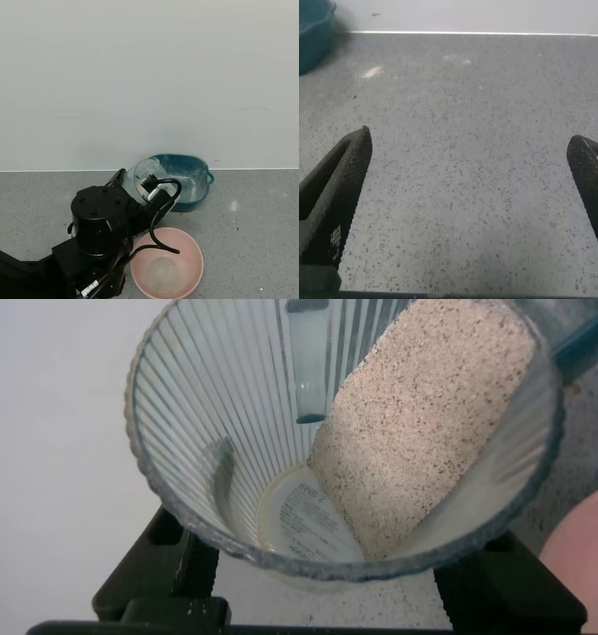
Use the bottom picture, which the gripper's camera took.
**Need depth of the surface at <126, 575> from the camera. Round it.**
Roughly 3 inches from the viewpoint.

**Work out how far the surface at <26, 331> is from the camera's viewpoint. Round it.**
16 inches, roughly.

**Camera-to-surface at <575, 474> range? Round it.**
Estimated at 8 inches.

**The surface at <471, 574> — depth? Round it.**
Looks like 3 inches.

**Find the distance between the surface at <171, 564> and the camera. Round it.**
Estimated at 3 inches.

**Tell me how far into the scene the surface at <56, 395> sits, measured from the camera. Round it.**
I'd say 17 inches.

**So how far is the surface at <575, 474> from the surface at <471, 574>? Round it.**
Best guess: 8 inches.

